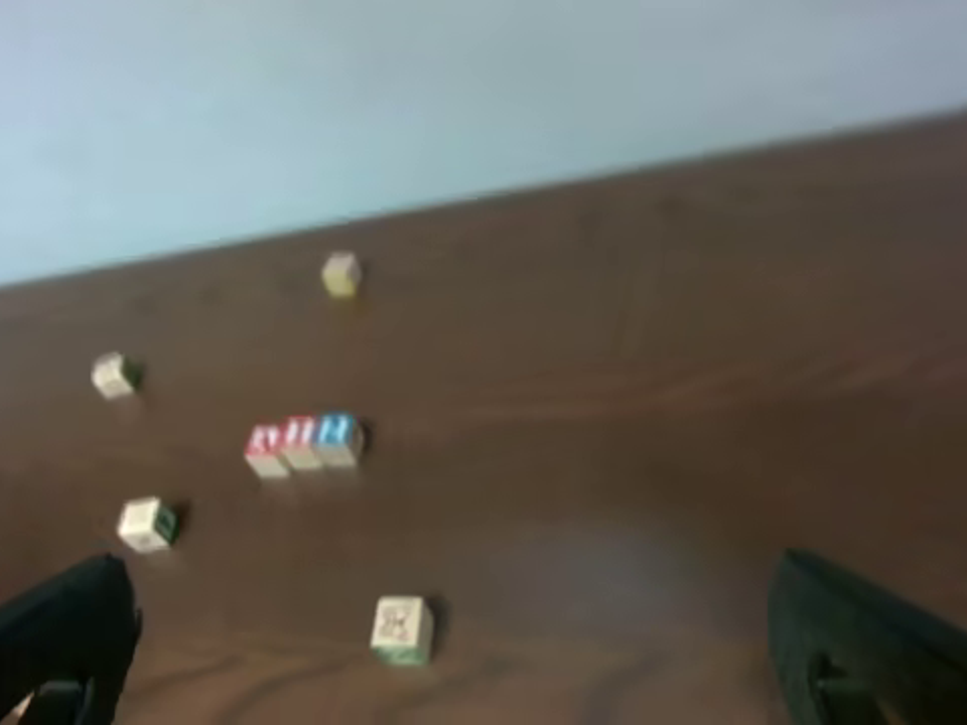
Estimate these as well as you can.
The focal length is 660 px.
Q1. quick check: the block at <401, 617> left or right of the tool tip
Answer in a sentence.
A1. For alignment with the block at <401, 617>, the direction of travel is left.

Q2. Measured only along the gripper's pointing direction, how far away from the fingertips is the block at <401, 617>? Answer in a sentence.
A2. Looking down the gripper's axis, the fingertips are behind the block at <401, 617> by 9.1 inches.

